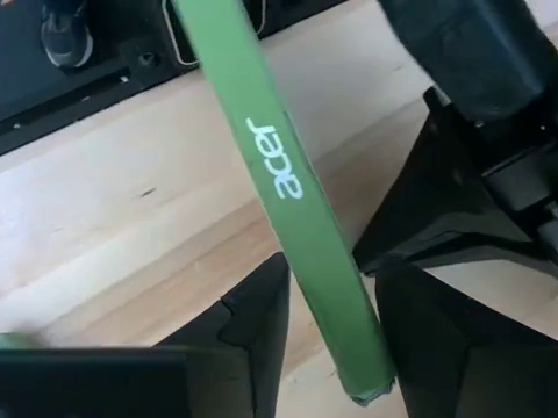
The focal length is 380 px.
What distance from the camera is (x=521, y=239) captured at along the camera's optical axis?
12.6cm

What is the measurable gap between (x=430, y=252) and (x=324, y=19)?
128 millimetres

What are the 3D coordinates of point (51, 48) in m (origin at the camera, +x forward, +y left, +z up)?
(0.170, 0.098, 0.070)

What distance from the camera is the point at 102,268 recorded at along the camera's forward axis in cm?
15.9

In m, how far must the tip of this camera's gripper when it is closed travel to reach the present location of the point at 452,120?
0.064

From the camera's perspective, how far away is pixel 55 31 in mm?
170

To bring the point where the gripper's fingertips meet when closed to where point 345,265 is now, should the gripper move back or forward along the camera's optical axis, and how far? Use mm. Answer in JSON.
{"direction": "back", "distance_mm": 19}

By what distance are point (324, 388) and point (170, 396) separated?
0.463 feet

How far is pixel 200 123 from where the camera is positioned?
0.572ft

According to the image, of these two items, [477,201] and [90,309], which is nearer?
[477,201]

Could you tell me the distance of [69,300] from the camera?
0.155 meters

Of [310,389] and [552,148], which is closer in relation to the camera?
[552,148]

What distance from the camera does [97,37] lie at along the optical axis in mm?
174

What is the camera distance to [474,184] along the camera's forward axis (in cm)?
11.5

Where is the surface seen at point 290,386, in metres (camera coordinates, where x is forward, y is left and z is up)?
(0.159, -0.005, -0.074)

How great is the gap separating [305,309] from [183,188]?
2.95 inches

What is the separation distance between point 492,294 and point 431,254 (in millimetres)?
52

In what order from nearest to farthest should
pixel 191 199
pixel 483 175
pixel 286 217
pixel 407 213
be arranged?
pixel 286 217, pixel 483 175, pixel 407 213, pixel 191 199

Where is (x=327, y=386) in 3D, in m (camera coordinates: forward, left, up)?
(0.160, -0.021, -0.076)

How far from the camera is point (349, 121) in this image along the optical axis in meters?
0.184

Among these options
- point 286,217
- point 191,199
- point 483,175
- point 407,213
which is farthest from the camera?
point 191,199

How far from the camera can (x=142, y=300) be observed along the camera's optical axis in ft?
0.519

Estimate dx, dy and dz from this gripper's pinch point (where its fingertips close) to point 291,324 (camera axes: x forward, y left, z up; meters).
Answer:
(0.055, 0.012, -0.031)

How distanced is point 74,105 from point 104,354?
160 mm

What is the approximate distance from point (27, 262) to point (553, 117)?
0.625 feet

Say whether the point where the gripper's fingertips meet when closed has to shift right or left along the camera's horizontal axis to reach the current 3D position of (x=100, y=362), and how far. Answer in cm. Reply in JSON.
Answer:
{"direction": "left", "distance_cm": 3.4}

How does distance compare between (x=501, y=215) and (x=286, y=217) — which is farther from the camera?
(x=501, y=215)
